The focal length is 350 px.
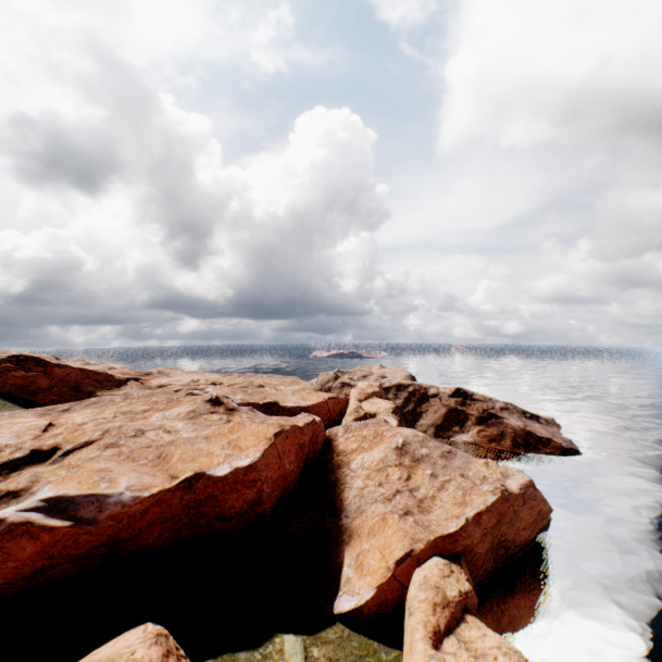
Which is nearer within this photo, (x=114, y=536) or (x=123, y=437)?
(x=114, y=536)

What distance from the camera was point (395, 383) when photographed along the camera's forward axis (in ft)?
255

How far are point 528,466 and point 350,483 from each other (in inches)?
1306

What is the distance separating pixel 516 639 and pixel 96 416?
49103mm

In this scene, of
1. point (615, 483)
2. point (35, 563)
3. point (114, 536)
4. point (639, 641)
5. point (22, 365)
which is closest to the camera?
point (35, 563)

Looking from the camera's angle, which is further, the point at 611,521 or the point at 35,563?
the point at 611,521

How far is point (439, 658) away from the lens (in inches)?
752

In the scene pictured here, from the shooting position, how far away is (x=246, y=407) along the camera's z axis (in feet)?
173

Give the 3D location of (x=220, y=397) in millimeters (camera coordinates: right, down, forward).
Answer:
(-16048, 9730, 50044)

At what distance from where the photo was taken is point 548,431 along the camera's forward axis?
218 feet

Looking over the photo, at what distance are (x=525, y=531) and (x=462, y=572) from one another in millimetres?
10856

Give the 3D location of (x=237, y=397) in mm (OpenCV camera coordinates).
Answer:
(-16034, 11523, 59322)

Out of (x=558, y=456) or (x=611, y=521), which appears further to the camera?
(x=558, y=456)

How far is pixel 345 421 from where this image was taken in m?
60.8

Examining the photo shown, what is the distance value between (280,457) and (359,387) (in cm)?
3841

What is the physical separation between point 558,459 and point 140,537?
61.9m

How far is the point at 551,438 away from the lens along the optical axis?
2422 inches

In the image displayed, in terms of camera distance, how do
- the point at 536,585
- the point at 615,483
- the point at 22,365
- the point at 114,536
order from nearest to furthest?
the point at 114,536 < the point at 536,585 < the point at 615,483 < the point at 22,365

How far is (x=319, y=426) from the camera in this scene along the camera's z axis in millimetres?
48858

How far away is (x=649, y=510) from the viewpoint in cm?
4289

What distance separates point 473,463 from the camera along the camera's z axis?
39035 millimetres

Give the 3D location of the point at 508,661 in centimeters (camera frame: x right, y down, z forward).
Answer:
(965, 1809, 1942)

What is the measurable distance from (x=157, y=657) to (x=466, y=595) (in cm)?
1890
